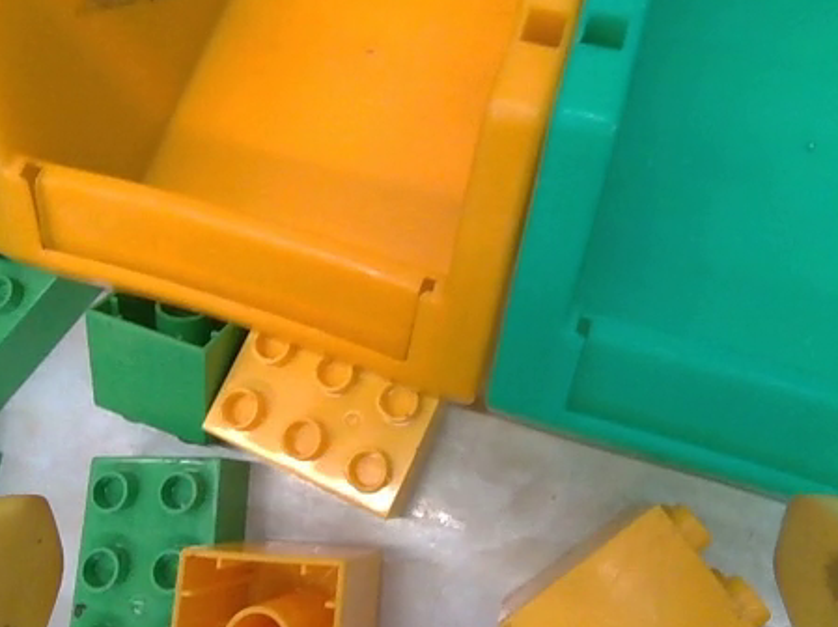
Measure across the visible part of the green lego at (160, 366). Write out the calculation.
True size ≈ 3.3 cm
Edges: (87, 341), (218, 386)
Size in pixels = sqrt((218 - 87)^2 + (386 - 341)^2) = 139 px
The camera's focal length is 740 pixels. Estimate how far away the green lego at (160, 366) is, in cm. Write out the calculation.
Depth = focal length * true size / size in pixels = 740 * 3.3 / 139 = 17.6 cm
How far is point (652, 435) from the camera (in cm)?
14.1
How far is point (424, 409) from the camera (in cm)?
16.3
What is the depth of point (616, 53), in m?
0.116
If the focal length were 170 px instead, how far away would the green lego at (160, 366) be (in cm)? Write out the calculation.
Depth = focal length * true size / size in pixels = 170 * 3.3 / 139 = 4.0 cm
